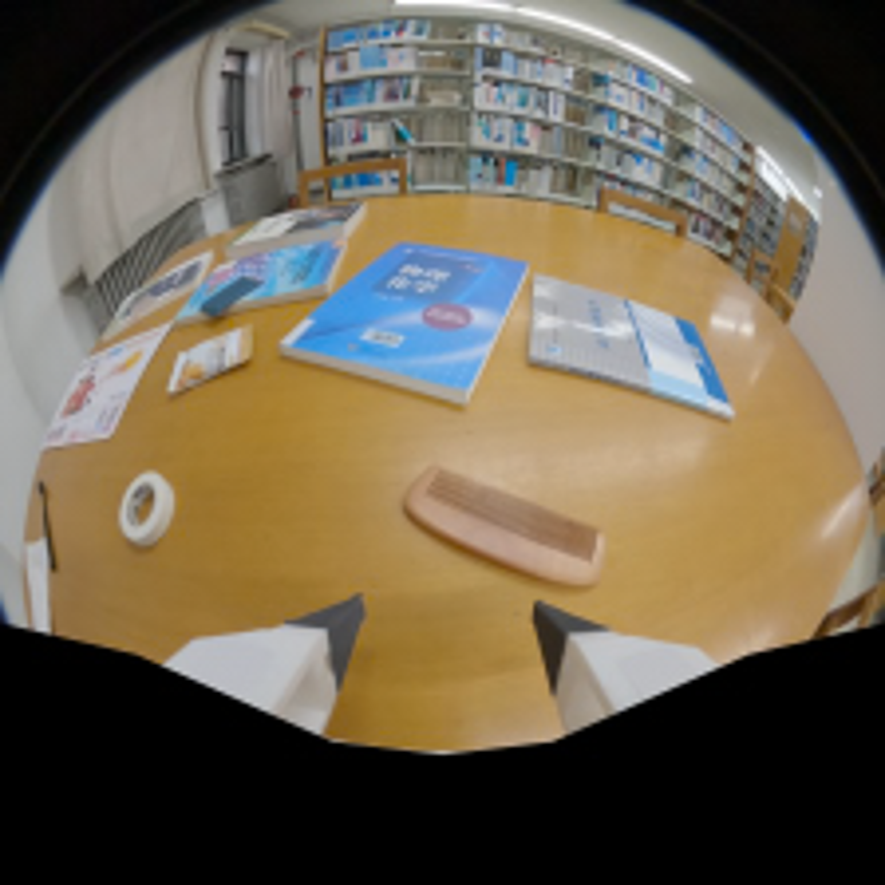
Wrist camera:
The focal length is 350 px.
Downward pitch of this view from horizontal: 54°
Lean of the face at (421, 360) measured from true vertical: 89°
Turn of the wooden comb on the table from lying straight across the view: 25°
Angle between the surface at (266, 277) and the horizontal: 0°
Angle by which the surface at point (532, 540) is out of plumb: 87°
